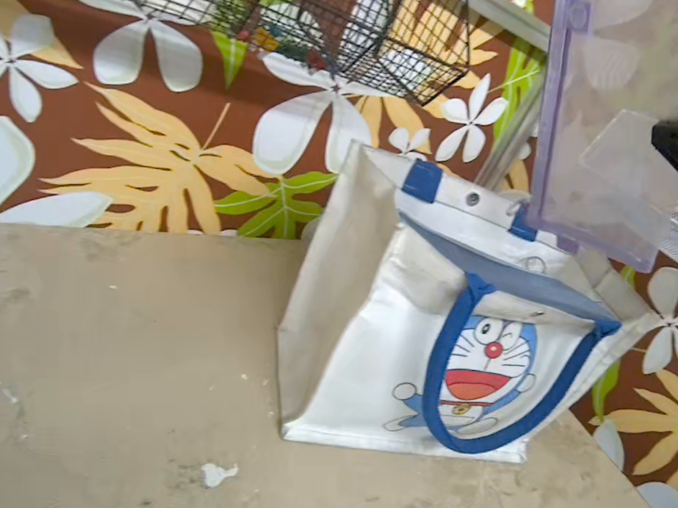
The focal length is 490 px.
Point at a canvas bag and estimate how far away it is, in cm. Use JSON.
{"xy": [370, 335], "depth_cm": 42.8}
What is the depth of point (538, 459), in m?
0.631
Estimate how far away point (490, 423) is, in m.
0.525
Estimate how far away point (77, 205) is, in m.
0.559
